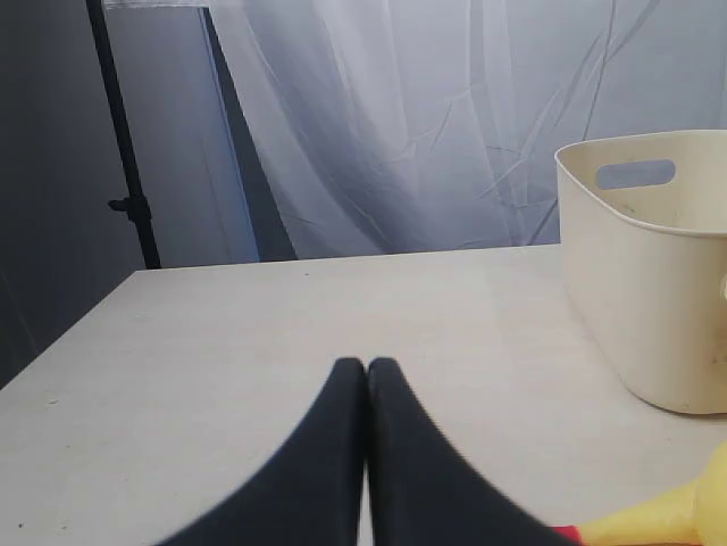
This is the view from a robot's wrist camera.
how far past pixel (596, 444) is pixel (55, 352), depth-wise
In centimeters, please. Reply in plain English.
Answer:
Roughly 21.3 cm.
Compared with pixel (654, 121), is the tabletop at (285, 330) farther from the camera? (yes/no)
Answer:
no
How do pixel (449, 233) and pixel (401, 264) compare, which is closer to the camera? Reply in plain English.
Answer:
It looks like pixel (401, 264) is nearer.
What's the distance to pixel (383, 232) from the camera position? In centimeters, please. Reply in plain English.
Answer:
95.7 cm.
How far is the tabletop at (285, 330) away from pixel (449, 233)? In centimeters, please. Reply in plain English.
Answer:
Roughly 43.2 cm.
the depth at pixel (440, 458)? In centimeters, please. Reply in plain English.
Answer:
About 7.8 cm from the camera.
